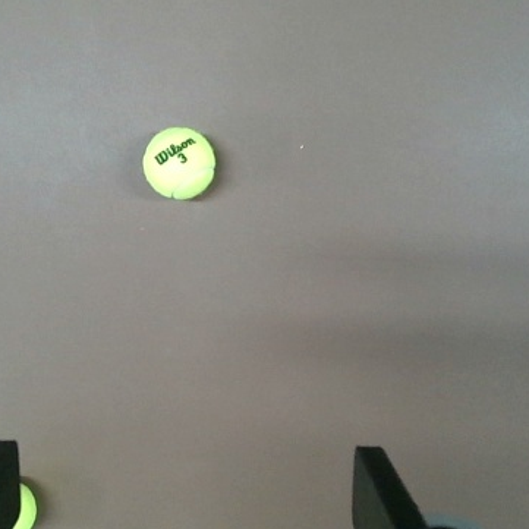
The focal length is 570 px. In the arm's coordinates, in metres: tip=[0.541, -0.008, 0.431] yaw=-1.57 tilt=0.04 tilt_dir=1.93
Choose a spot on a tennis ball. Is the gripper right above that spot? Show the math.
Tennis ball: at (180, 163)
Going straight down, the gripper lands at: (229, 279)
Offset right in the image ≈ -0.041 m
Offset up in the image ≈ 0.117 m
Image right, in the arm's axes = (cos(yaw), sin(yaw)) = (cos(-1.57), sin(-1.57)) = (0.001, -1.000)
Image up, in the arm's axes = (-sin(yaw), cos(yaw)) = (1.000, 0.001)
Move = offset right × image right + offset up × image up = -0.041 × (0.001, -1.000) + 0.117 × (1.000, 0.001) = (0.117, 0.041) m
Target = tip + move = (0.541, -0.008) + (0.117, 0.041) = (0.658, 0.033) m
Distance to move = √(0.117² + 0.041²) = 0.124 m
Lined up (within 0.02 m)? 0.124 ≥ 0.02, so no
